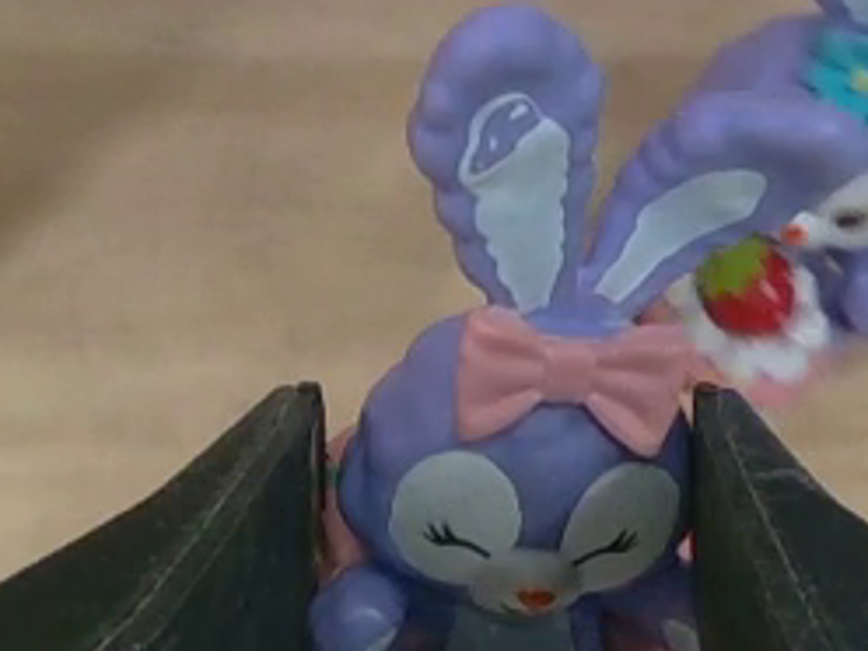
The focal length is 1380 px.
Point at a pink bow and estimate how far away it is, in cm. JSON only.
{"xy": [631, 379], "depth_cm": 12.6}
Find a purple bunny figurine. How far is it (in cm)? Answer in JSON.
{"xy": [761, 309], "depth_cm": 18.7}
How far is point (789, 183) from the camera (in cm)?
12.5
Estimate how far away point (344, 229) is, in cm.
21.1
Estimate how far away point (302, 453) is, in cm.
13.0
